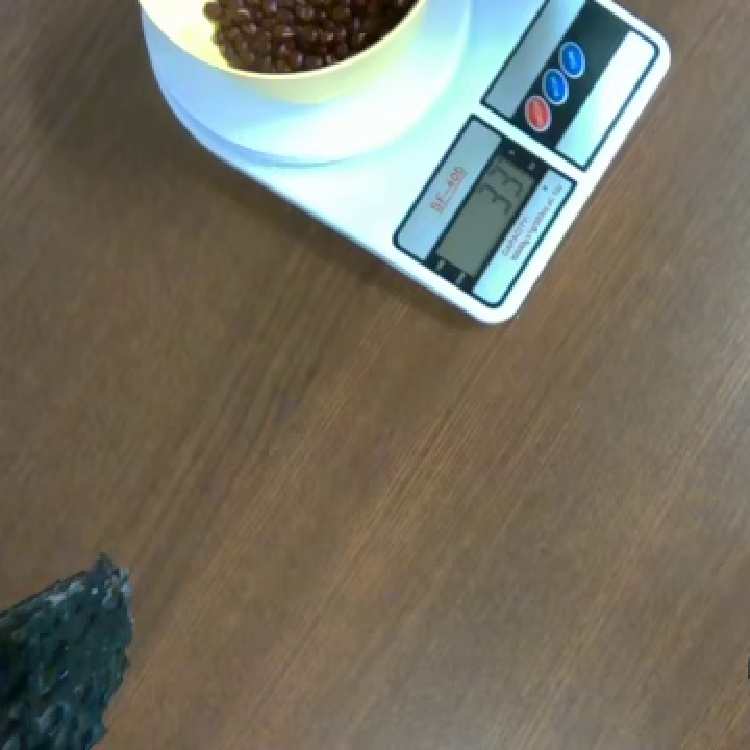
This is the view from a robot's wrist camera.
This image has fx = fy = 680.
The TCP must translate sideways to align with the bowl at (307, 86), by 5 centimeters left.
From the end effector fingertips to the display it is 23 centimeters.
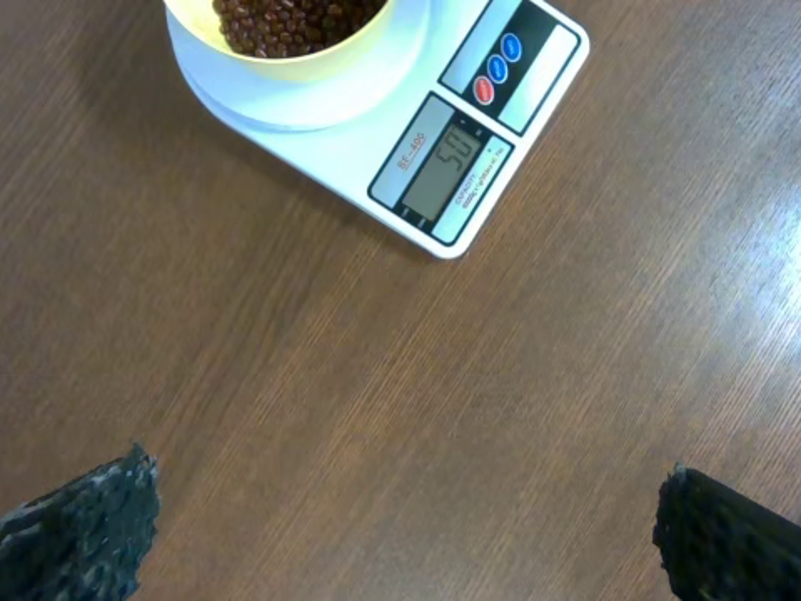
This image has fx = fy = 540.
The TCP must translate sideways to align with the display, by 2 centimeters right.
From the end effector fingertips to the yellow scoop it is 21 centimeters.
